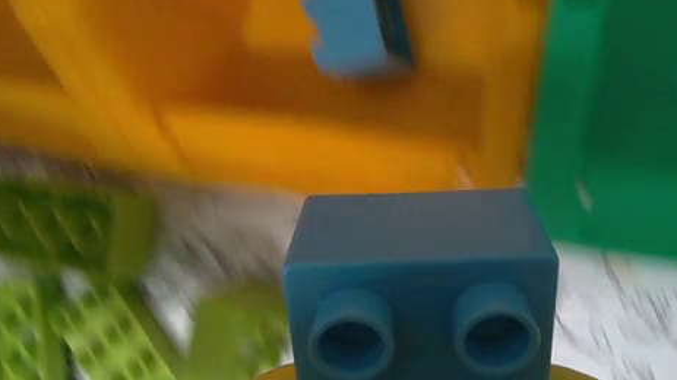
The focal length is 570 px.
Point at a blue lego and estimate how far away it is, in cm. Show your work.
Pixel: (418, 294)
Edge pixels: (294, 361), (549, 361)
Size in pixels = 549 − 294 = 255 px
Actual size ≈ 2.9 cm
Distance from the camera = focal length × actual size / size in pixels = 570 × 2.9 / 255 = 6.5 cm
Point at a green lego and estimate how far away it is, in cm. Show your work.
Pixel: (116, 341)
Edge pixels: (91, 378), (164, 332)
Size in pixels = √((164 − 91)² + (378 − 332)²) = 86 px
Actual size ≈ 3.2 cm
Distance from the camera = focal length × actual size / size in pixels = 570 × 3.2 / 86 = 21.2 cm
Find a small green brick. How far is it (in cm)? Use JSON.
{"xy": [25, 364], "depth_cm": 22.5}
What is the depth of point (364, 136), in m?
0.16
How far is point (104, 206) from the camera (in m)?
0.20
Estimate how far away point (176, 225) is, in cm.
22.1
